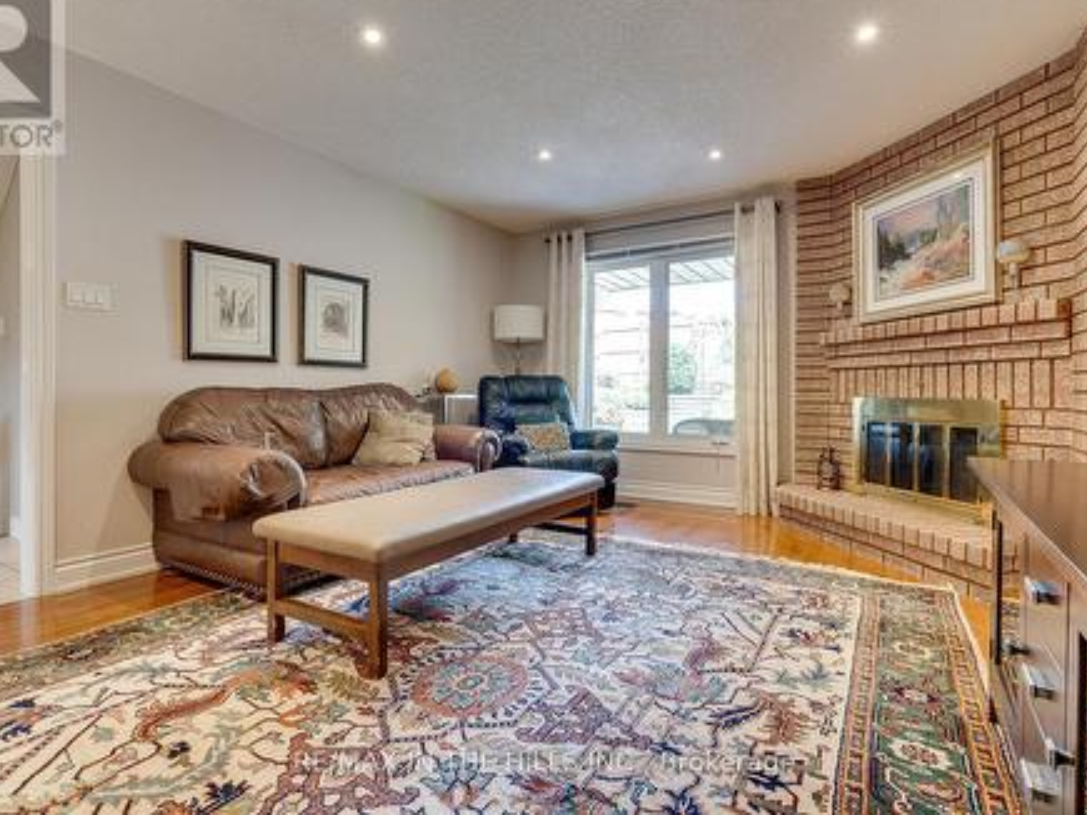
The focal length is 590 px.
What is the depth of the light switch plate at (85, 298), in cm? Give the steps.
Endpoints: (63, 293), (113, 298)
Physical size ≈ 23.2 cm
Size in pixels = √((113 − 63)² + (298 − 293)²) = 50 px
Depth = focal length × physical size / size in pixels = 590 × 23.2 / 50 = 273.8 cm
